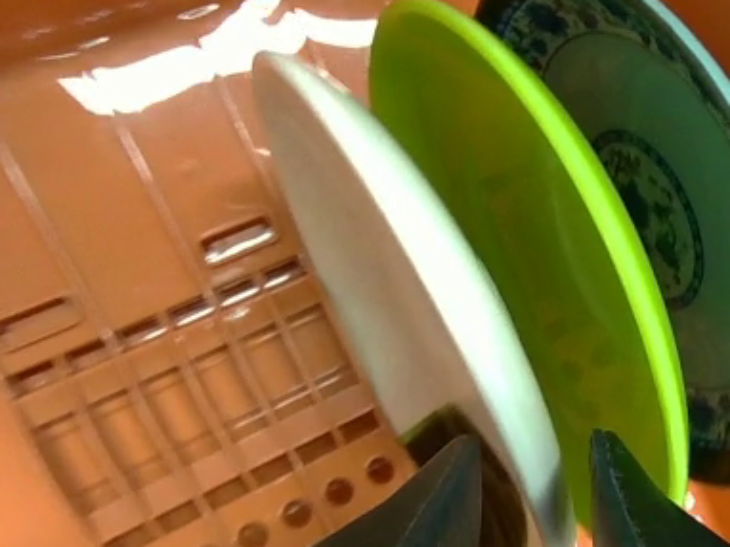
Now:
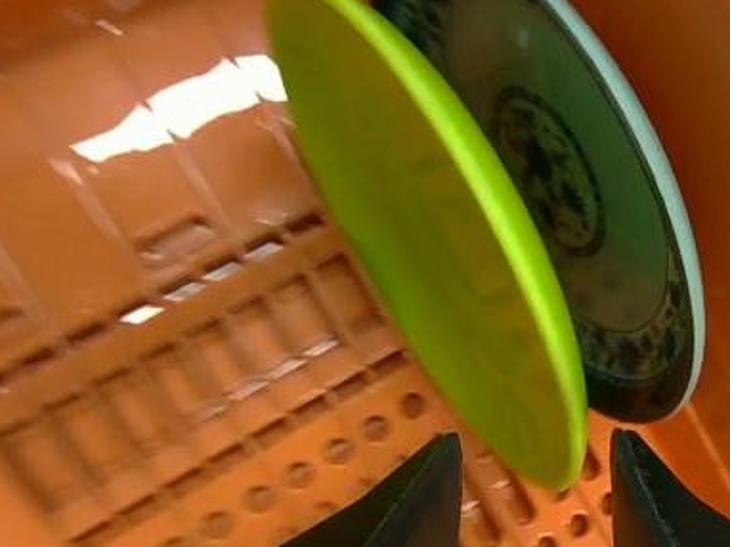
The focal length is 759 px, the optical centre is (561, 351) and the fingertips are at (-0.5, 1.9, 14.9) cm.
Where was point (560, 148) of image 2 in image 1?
[665, 200]
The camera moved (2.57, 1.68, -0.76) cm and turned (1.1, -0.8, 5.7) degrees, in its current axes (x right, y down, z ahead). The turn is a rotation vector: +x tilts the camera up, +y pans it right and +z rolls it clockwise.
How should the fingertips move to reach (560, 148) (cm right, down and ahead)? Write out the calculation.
In image 1: (665, 200)
Lens distortion: small
With the camera's turn undone = (665, 200) rotated by (-1.1, 0.8, -5.7) degrees = (661, 205)
Parallax in x = 661 - 560 = 101 px
Pixels from centre = 661 - 561 = 100 px
Depth = (focal length * move right - pixels from centre * move ahead) / parallax = (759 * 2.57 - 100 * (-0.76)) / 101 = (1950.63 - (-76)) / 101 = 2026.63 / 101 = 20.1 cm
Right of the camera = (x - centre x) * depth / focal length = (560 - 561) * 20.1 / 759 = 0.0 cm
Down from the camera = (y - centre y) * depth / focal length = (148 - 351) * 20.1 / 759 = -5.4 cm
From the fingertips = (right, down, depth) - fingertips = (0.0, -5.4, 20.1) - (-0.5, 1.9, 14.9) = (0.5, -7.3, 5.2) cm
Between the fingers? no
